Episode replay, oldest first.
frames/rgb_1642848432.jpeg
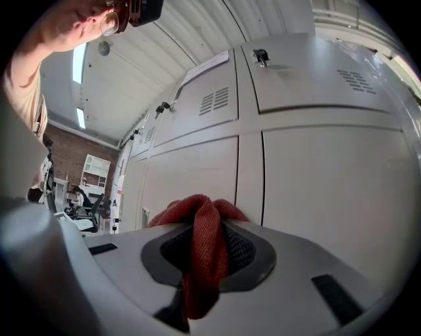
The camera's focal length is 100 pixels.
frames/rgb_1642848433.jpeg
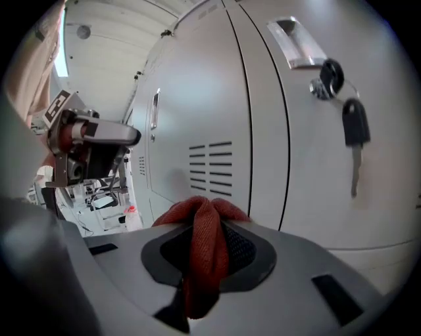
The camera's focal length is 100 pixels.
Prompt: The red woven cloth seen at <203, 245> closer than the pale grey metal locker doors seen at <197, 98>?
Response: yes

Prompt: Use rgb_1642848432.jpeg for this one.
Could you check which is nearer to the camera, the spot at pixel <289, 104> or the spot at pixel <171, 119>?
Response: the spot at pixel <289, 104>

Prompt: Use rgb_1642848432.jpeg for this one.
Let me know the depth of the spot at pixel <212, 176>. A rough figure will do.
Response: 14cm

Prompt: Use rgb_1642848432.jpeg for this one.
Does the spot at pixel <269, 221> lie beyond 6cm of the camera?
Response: yes

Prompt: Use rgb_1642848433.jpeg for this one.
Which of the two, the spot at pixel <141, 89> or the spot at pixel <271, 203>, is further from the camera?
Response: the spot at pixel <141, 89>

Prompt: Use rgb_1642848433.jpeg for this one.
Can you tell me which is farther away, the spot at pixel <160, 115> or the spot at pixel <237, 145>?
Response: the spot at pixel <160, 115>

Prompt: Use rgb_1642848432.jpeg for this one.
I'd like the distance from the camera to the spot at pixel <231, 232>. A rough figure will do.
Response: 8cm

